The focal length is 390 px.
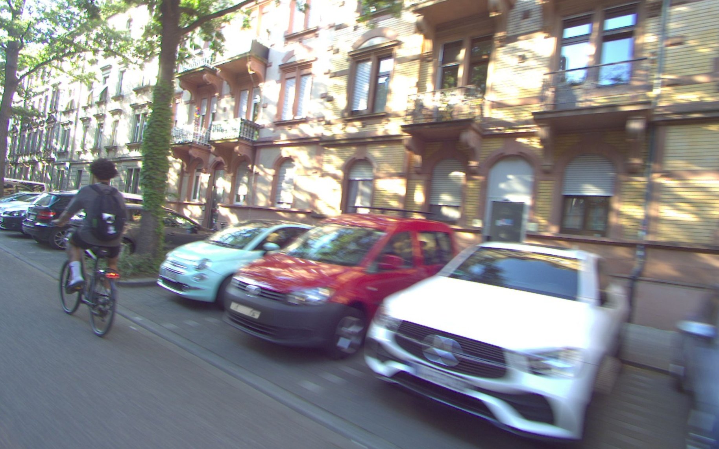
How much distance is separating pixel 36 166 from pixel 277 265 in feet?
152

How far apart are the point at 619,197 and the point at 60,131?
42281mm

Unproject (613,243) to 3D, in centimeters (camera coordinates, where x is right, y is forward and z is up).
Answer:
(600, 916, -42)

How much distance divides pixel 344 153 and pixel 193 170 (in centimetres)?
1084

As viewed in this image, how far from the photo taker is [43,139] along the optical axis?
37695 mm

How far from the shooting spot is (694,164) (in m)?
8.38

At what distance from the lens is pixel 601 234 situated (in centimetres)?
957

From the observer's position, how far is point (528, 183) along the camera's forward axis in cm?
1068

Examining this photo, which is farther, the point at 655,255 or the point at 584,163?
the point at 584,163

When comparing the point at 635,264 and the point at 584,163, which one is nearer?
the point at 635,264

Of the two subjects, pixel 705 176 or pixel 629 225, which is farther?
pixel 629 225

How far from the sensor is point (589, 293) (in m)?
3.80

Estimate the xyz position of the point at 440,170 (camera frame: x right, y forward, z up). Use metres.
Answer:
(2.57, 12.36, 1.63)

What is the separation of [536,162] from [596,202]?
175cm

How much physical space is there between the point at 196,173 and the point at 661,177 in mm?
20027

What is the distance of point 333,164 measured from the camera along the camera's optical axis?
1466 cm

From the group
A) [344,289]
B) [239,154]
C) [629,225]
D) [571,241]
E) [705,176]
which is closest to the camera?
[344,289]

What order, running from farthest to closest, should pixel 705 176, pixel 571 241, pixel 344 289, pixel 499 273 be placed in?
pixel 571 241 → pixel 705 176 → pixel 499 273 → pixel 344 289

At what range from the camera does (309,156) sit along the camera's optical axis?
50.7 feet

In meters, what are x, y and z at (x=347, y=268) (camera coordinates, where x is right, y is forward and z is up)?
(-0.16, 4.85, -0.53)

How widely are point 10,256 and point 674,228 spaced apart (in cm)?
1520

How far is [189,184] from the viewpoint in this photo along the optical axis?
69.2 feet

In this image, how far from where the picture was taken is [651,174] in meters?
8.83
